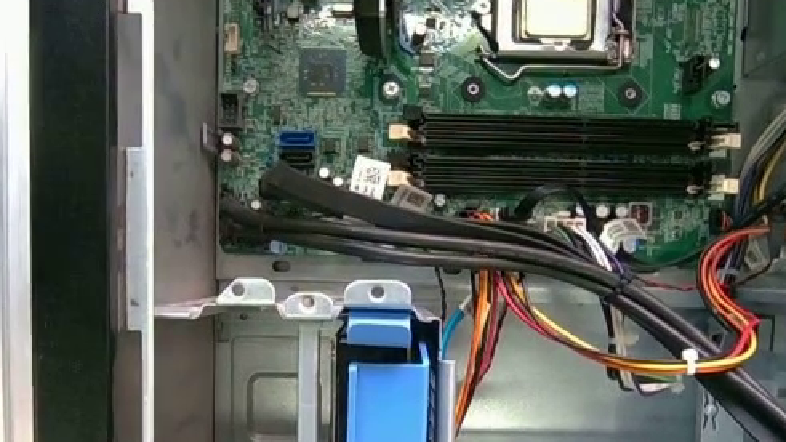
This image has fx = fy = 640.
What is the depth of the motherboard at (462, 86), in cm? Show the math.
Physical span ≈ 24.5 cm
Opposite edges: (221, 80), (733, 93)
Span in pixels = √((733 - 221)² + (93 - 80)²) = 512 px
Depth = focal length · physical span / span in pixels = 640 · 24.5 / 512 = 30.6 cm
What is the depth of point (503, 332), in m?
0.325
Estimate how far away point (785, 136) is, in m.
0.293
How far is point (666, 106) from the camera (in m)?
0.301
